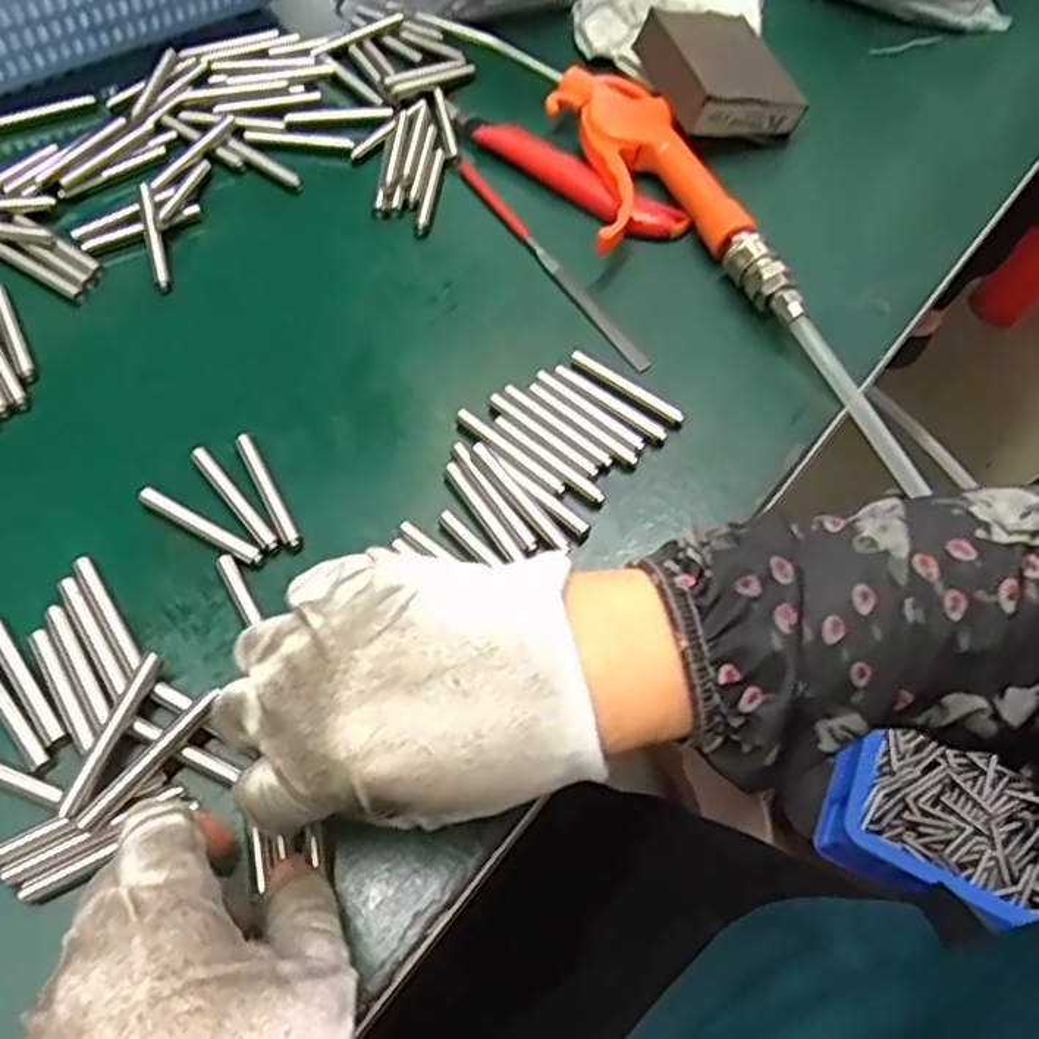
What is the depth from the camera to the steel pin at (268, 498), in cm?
34.8
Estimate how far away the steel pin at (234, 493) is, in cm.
34.5
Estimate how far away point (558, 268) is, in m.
0.415
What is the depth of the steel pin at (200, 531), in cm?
33.8
